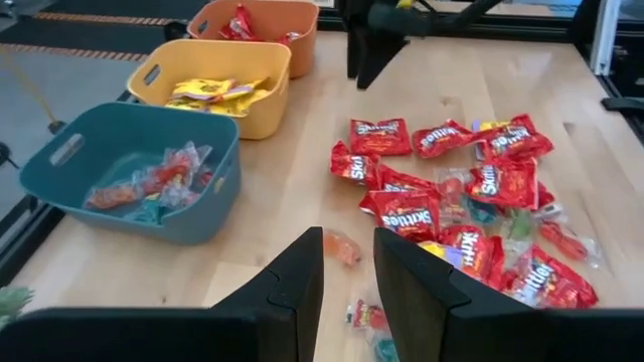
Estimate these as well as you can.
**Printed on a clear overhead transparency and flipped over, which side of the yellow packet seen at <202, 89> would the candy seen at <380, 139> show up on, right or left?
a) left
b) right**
a

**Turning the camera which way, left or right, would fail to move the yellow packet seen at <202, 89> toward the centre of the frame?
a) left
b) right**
b

